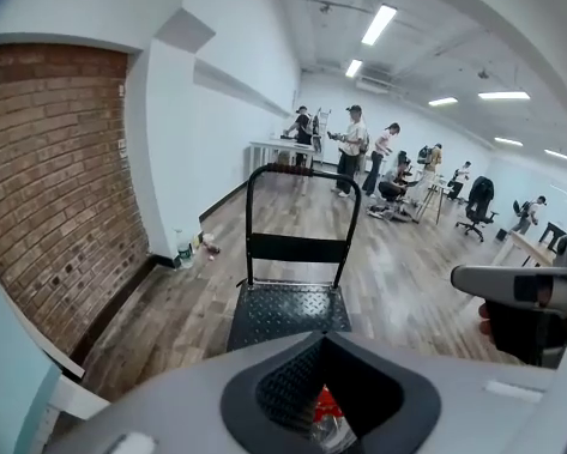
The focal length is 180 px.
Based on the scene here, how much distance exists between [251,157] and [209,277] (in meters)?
2.181

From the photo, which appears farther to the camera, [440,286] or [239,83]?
[239,83]

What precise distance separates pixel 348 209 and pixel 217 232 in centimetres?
187.4

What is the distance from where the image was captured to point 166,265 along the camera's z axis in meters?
1.292

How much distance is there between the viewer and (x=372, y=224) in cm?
225.0

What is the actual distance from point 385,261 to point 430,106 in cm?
603.6

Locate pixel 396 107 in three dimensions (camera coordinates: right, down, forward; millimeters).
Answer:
(3255, -3821, 4340)

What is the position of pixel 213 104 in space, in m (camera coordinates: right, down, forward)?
(-0.752, -1.249, 1.686)

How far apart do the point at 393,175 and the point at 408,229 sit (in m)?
1.414

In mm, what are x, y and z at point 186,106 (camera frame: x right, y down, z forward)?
(-690, -823, 1092)

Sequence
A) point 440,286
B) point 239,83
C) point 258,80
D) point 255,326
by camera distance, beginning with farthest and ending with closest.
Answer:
point 258,80 → point 239,83 → point 440,286 → point 255,326

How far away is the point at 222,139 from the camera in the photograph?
6.697 ft

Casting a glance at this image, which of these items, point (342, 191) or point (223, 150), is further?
point (342, 191)

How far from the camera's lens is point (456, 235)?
7.421 ft

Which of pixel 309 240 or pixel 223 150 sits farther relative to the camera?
pixel 223 150

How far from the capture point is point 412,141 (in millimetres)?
4599

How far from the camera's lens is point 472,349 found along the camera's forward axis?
660 millimetres

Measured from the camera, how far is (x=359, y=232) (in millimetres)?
1998

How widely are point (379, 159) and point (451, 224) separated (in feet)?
6.617

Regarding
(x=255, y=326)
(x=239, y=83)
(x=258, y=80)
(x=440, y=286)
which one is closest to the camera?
(x=255, y=326)

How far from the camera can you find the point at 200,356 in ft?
2.530

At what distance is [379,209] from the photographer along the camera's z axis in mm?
2587

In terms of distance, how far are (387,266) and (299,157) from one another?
356.1 centimetres
